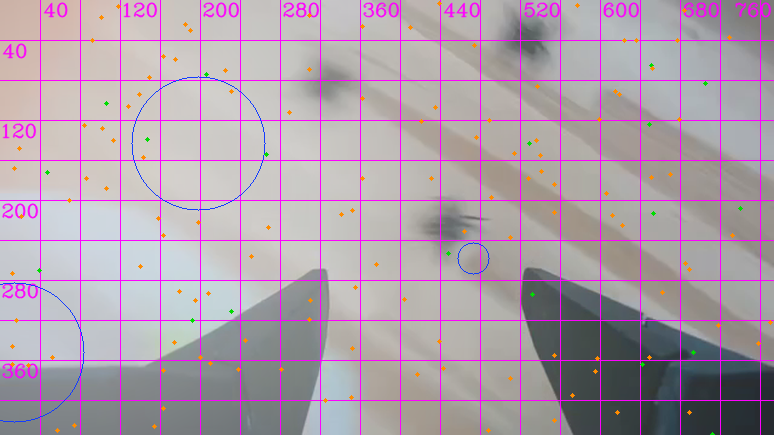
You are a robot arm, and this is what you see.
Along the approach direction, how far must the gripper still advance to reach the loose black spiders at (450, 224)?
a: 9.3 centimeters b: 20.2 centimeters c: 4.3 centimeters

a

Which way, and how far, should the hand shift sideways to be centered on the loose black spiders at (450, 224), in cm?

1.8 centimeters to the right

